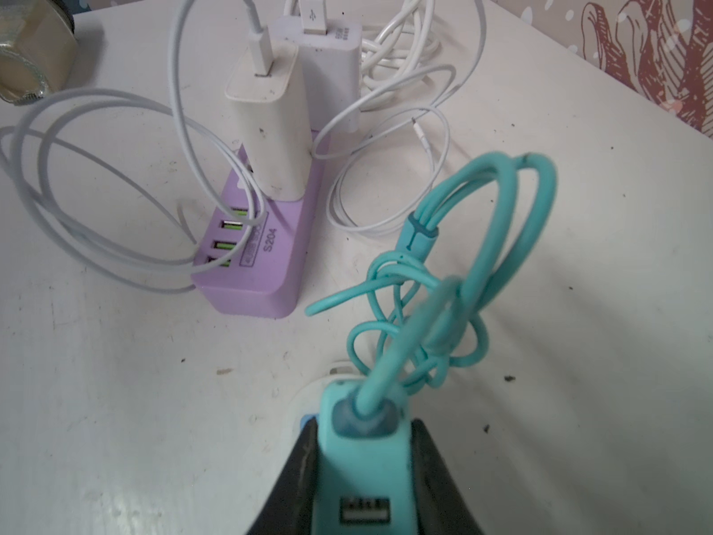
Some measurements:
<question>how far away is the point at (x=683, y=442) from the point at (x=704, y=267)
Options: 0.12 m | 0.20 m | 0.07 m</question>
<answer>0.12 m</answer>
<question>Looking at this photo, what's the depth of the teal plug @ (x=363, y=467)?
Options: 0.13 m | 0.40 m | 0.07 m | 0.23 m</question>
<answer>0.07 m</answer>
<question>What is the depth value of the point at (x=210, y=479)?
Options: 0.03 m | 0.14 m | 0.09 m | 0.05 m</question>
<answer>0.14 m</answer>
